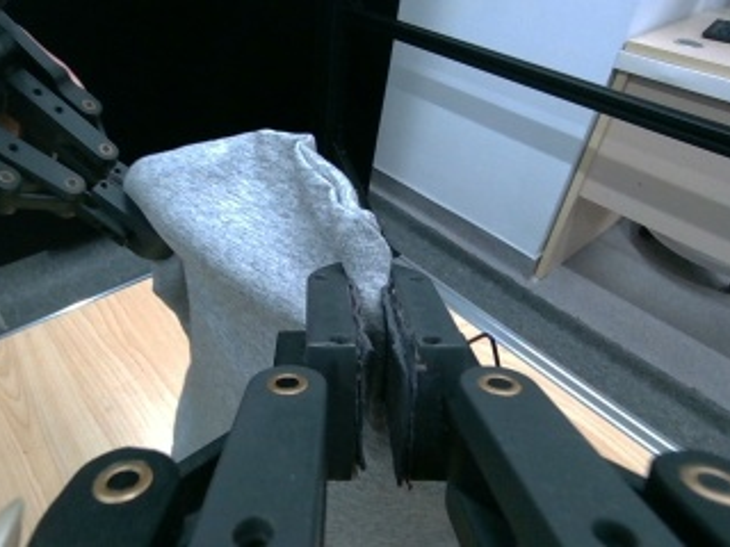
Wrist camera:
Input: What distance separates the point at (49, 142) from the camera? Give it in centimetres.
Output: The point at (49, 142) sits about 20.4 cm away.
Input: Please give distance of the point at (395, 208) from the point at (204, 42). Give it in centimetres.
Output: I get 90.5 cm.
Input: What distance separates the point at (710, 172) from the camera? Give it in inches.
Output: Depth: 48.1 in.
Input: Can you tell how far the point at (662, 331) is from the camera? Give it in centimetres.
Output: It's 152.5 cm away.
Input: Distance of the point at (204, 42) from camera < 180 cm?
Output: yep
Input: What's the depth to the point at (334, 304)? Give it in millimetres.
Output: Around 91 mm.
